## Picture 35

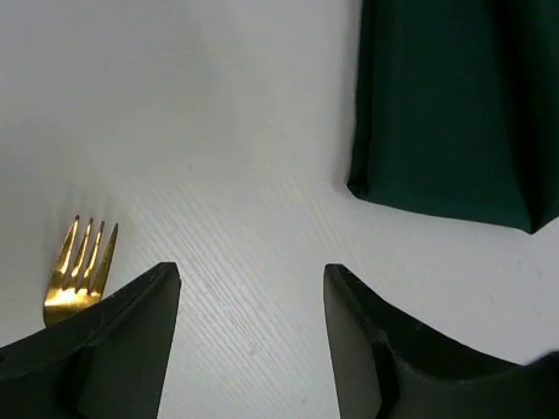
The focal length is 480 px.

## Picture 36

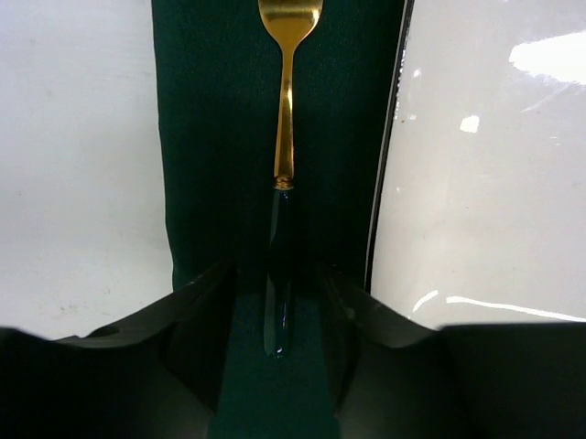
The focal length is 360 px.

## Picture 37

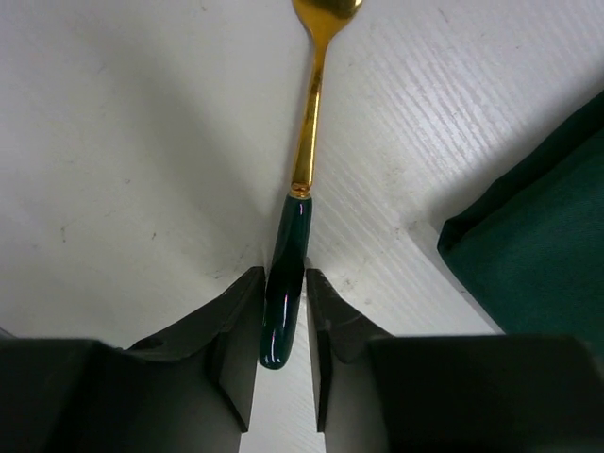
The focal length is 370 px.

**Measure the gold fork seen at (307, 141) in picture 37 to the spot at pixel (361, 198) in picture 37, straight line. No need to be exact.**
3 centimeters

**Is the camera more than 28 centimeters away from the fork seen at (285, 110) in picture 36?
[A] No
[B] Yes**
[A] No

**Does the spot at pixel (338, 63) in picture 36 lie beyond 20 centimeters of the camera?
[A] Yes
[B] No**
[B] No

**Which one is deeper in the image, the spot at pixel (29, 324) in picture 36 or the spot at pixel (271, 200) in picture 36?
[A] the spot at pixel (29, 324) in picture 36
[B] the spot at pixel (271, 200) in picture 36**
[A] the spot at pixel (29, 324) in picture 36

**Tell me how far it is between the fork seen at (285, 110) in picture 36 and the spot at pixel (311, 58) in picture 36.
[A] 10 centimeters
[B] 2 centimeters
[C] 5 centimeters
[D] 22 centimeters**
[B] 2 centimeters

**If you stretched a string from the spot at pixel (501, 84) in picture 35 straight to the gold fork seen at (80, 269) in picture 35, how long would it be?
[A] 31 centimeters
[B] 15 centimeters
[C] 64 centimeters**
[A] 31 centimeters

